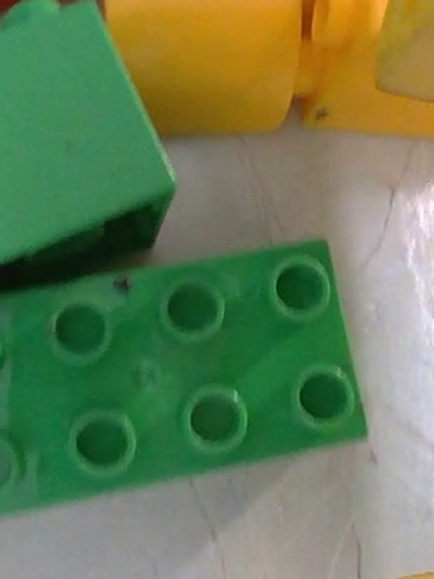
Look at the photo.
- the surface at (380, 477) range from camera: 12.2 cm.
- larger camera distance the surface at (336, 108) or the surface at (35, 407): The surface at (336, 108).
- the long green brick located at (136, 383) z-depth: 9.5 cm.
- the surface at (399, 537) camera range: 12.1 cm.
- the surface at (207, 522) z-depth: 11.4 cm.
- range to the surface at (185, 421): 9.4 cm.
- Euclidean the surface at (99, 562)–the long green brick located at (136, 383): 3.6 cm.
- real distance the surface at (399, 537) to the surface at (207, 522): 3.5 cm.
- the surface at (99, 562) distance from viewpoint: 11.0 cm.
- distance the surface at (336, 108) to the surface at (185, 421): 6.3 cm.
